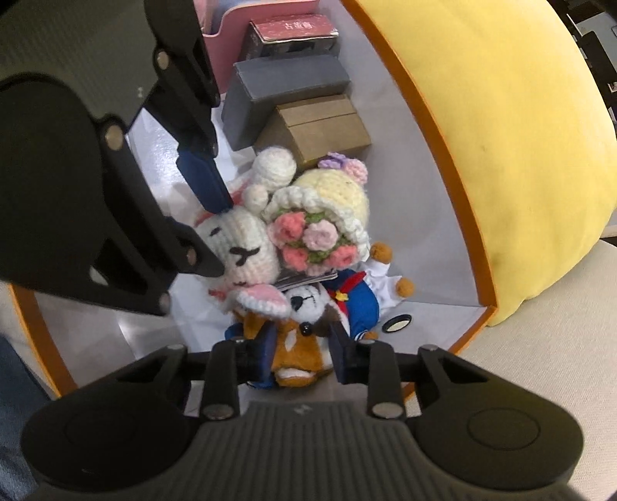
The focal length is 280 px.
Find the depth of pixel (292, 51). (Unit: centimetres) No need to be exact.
approx. 16 cm
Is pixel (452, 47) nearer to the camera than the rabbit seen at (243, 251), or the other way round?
the rabbit seen at (243, 251)
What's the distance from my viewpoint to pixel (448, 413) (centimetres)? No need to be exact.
approx. 5 cm
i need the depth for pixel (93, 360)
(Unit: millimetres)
approx. 168 mm
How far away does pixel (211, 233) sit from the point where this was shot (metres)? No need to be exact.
approx. 0.15 m
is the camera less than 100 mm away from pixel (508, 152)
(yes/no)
no
